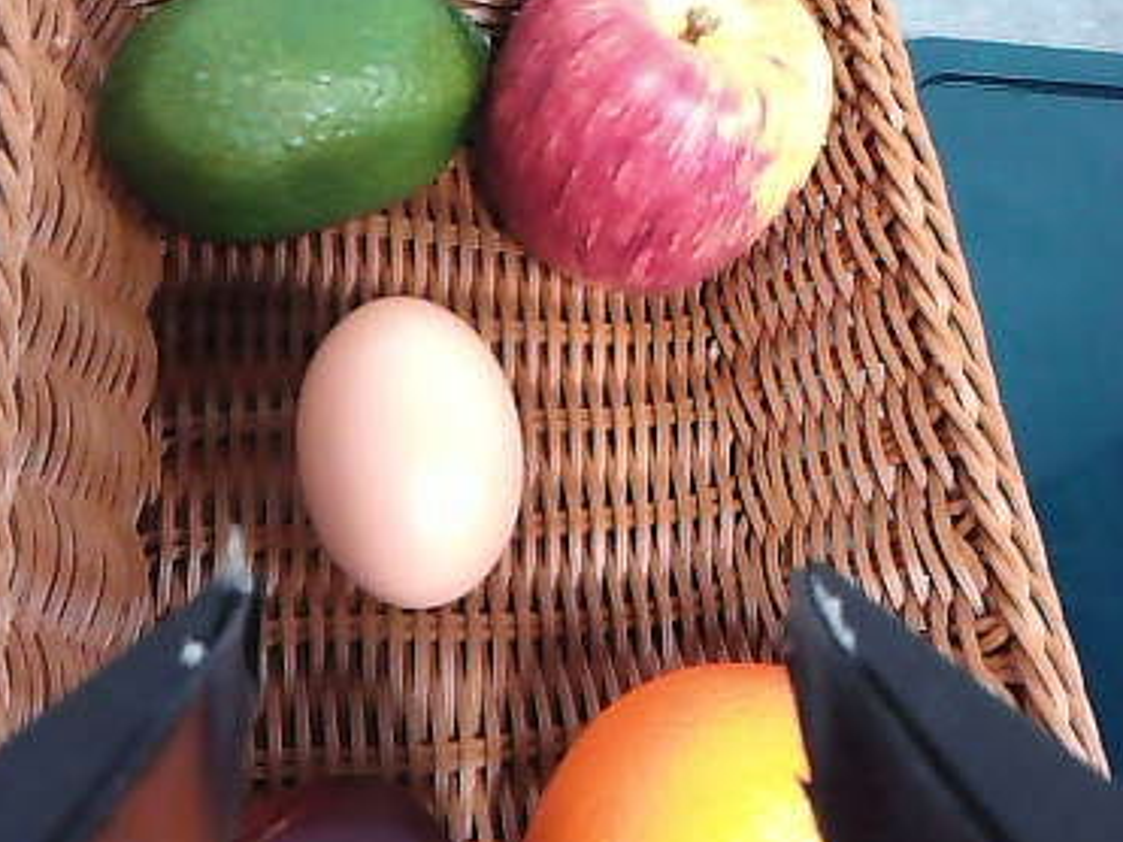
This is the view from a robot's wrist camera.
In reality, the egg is 1.7 in wide.
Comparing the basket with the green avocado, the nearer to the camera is the green avocado.
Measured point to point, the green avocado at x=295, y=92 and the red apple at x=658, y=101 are 2.7 in apart.
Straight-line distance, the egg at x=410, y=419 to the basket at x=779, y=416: 3.7 in.
